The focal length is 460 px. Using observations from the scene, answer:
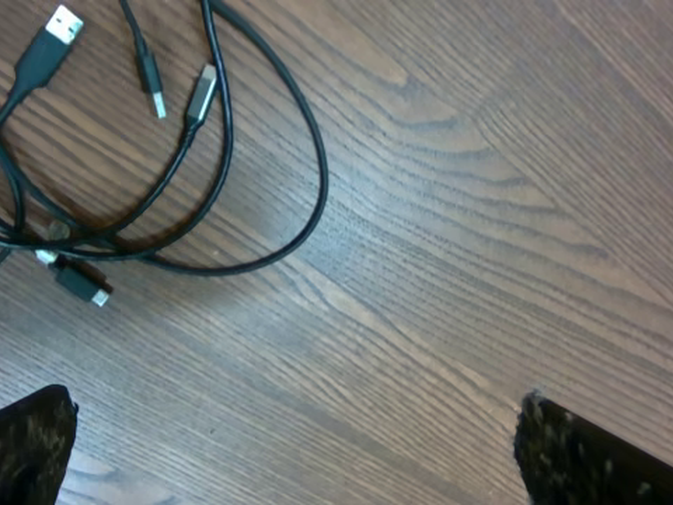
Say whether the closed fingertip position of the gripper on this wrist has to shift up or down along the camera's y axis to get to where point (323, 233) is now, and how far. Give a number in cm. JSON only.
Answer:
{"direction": "up", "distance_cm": 4.5}

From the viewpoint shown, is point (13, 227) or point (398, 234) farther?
point (398, 234)

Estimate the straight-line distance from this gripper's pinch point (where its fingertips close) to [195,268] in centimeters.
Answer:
16.9

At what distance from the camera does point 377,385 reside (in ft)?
0.958

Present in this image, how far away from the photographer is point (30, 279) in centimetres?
22.5

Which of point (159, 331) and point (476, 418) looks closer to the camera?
point (159, 331)

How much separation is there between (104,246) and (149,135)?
6.3cm

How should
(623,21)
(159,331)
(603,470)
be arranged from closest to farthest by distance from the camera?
(603,470), (159,331), (623,21)

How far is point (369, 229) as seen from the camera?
0.272 m

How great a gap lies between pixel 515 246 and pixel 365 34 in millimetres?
160

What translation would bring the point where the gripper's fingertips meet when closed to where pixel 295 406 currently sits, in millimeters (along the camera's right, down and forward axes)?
(-17, 61, 184)

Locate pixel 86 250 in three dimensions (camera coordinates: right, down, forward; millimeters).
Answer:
(-130, -1, 227)

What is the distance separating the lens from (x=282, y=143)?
0.250 metres

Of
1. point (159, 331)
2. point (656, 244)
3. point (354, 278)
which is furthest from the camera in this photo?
point (656, 244)

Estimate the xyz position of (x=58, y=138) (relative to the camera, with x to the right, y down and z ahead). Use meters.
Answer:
(-0.140, -0.057, 0.218)

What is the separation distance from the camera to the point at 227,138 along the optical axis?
238 mm

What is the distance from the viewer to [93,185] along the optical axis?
0.226 meters

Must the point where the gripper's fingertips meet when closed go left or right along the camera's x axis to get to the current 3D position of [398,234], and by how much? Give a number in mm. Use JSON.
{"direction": "right", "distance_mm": 45}

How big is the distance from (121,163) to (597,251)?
30.6 cm

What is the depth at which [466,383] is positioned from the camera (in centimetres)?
31.0

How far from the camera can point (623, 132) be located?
310 mm

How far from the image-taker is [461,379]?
1.013 ft

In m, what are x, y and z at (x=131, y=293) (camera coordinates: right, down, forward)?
(-0.112, 0.023, 0.240)

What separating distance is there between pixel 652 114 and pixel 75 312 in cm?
37.8

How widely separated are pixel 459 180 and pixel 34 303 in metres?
0.250

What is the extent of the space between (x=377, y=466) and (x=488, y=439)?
0.082 meters
